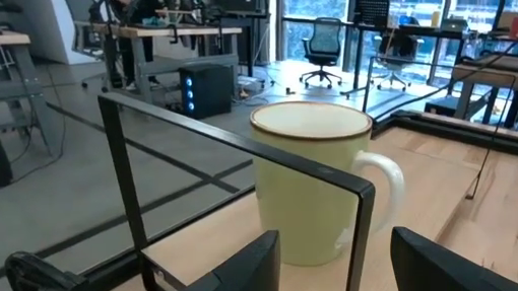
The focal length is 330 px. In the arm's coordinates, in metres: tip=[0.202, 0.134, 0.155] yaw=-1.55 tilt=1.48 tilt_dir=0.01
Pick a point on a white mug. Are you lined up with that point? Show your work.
White mug: at (311, 188)
Spot straight below the gripper: below the image
Gap right in the image: about -0.002 m
Gap up in the image: about 0.126 m
Image right, in the arm's axes = (cos(yaw), sin(yaw)) = (cos(-1.55), sin(-1.55)) = (0.021, -1.000)
Image up, in the arm's axes = (-sin(yaw), cos(yaw)) = (1.000, 0.021)
Move = gap right * image right + gap up * image up = -0.002 * (0.021, -1.000) + 0.126 * (1.000, 0.021) = (0.126, 0.005) m
Target = tip + move = (0.202, 0.134) + (0.126, 0.005) = (0.328, 0.139) m
Length of the move = sqrt(0.126^2 + 0.005^2) = 0.126 m
Lined up (within 0.02 m)? 0.126 >= 0.02, so no
